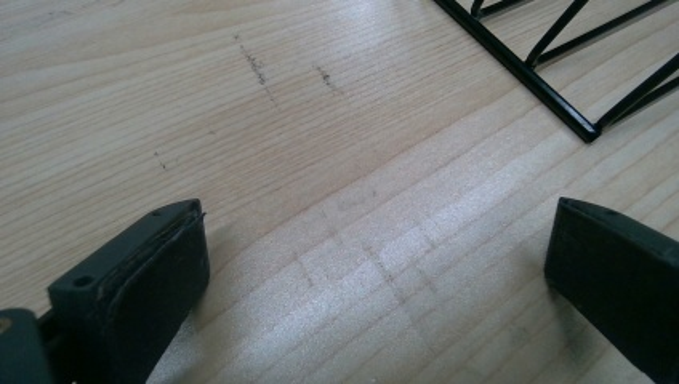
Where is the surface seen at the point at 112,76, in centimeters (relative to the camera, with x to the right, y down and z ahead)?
(-8.6, -4.4, 13.0)

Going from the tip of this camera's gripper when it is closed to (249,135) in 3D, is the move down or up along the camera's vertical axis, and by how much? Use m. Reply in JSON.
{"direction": "up", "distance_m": 0.027}

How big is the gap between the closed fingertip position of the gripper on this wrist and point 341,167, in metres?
0.018

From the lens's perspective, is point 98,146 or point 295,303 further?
point 98,146

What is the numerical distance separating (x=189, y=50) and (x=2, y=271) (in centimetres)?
9.4

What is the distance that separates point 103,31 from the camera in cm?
14.1

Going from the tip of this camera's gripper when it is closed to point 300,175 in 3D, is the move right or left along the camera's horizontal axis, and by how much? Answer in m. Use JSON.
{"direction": "left", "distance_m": 0.022}

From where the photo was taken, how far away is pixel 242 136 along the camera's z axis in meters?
0.118

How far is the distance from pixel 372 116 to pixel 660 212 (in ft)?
0.305

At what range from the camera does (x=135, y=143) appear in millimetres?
117

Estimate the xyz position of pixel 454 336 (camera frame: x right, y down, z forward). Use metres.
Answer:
(0.030, 0.037, 0.090)

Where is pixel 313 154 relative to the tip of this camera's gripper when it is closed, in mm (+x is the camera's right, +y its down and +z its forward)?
(-18, -20, 1)

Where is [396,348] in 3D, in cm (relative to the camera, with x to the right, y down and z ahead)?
(1.4, 4.0, 8.9)

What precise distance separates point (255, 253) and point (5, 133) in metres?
0.101

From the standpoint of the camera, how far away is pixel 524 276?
9.6 cm

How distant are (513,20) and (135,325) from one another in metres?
0.164

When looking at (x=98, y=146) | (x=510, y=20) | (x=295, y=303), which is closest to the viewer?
(x=295, y=303)

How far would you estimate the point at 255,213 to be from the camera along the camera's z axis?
0.105 meters

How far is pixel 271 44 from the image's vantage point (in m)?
0.137

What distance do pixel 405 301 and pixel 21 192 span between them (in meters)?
0.123

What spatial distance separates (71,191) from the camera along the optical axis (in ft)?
0.359

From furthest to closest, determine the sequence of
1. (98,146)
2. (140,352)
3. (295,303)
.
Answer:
(98,146) > (295,303) > (140,352)

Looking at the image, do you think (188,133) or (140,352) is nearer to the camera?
(140,352)

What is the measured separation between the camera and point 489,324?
0.298 feet

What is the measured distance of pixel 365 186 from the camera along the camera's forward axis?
10.9 cm

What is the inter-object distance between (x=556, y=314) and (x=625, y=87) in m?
0.091
